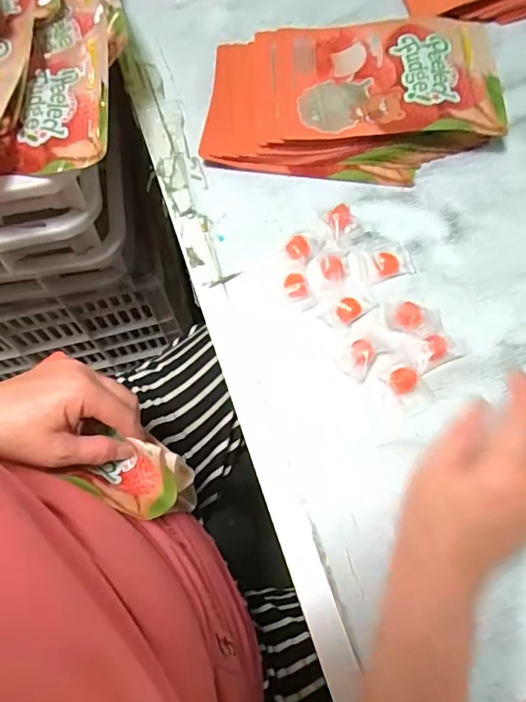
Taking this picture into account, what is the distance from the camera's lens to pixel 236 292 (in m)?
0.450

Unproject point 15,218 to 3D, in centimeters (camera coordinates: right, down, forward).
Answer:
(-26.3, -14.0, 51.9)

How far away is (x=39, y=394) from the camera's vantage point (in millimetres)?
346

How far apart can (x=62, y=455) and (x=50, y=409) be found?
0.118 feet

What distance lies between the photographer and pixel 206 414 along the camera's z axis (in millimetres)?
523

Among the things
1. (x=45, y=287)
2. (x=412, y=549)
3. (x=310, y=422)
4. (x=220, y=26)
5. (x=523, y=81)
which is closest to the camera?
(x=412, y=549)

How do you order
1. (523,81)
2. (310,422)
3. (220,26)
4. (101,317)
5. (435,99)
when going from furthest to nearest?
1. (101,317)
2. (220,26)
3. (523,81)
4. (435,99)
5. (310,422)

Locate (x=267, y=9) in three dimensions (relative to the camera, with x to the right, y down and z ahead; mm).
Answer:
(6, -410, 588)

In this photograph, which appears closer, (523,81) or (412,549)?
(412,549)

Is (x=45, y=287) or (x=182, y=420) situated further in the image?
(x=45, y=287)

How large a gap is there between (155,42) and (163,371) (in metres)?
0.382

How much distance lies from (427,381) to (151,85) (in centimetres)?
44.2

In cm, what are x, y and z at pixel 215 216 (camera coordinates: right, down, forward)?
(-4.7, -13.3, 48.4)

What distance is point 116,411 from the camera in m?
0.377

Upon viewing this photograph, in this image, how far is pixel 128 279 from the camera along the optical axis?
718 millimetres

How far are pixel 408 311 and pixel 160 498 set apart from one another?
0.842ft

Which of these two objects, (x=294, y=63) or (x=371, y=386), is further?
(x=294, y=63)

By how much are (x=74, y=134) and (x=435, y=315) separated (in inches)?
14.54

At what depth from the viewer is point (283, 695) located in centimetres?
42.0

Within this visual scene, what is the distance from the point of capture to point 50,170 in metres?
0.452

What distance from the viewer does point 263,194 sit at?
1.604 ft

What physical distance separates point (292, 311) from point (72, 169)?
237 mm

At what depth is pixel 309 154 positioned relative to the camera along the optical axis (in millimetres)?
491
